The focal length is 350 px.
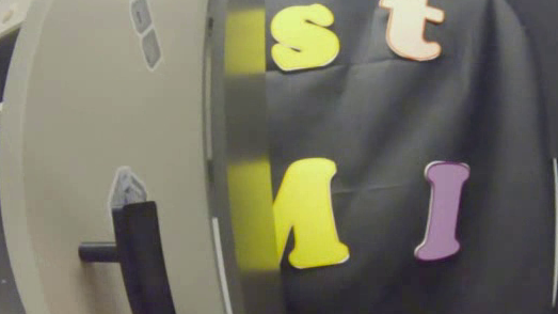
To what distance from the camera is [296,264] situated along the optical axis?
0.82 meters

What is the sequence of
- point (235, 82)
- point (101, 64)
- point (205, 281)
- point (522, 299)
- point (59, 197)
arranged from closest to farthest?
1. point (59, 197)
2. point (101, 64)
3. point (205, 281)
4. point (235, 82)
5. point (522, 299)

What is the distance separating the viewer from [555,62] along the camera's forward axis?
659mm

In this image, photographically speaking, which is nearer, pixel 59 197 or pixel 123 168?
pixel 59 197

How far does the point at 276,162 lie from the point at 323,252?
285mm

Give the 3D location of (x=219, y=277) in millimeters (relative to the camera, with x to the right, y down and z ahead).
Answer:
(-65, 138, 330)

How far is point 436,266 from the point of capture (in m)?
0.76

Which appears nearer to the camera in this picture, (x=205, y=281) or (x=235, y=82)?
(x=205, y=281)

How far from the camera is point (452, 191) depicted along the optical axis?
77.0cm

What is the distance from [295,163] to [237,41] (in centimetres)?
49.9

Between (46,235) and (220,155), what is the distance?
0.23 m

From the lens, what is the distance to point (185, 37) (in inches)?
11.97

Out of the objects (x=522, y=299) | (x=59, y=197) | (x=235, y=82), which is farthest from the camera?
(x=522, y=299)

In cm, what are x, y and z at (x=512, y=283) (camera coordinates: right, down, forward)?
(61.8, 37.2, 69.5)

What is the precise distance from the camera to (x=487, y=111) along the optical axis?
0.78 metres

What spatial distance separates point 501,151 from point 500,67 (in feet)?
0.90

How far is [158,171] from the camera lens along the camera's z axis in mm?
244

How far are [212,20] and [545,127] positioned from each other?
869mm

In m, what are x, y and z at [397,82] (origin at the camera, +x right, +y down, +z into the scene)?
(0.301, -0.228, 0.838)

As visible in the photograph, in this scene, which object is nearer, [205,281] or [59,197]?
[59,197]

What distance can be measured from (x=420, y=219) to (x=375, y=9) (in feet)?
2.26

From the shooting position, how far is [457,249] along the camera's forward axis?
0.75m

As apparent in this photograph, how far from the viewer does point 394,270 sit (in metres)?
0.78
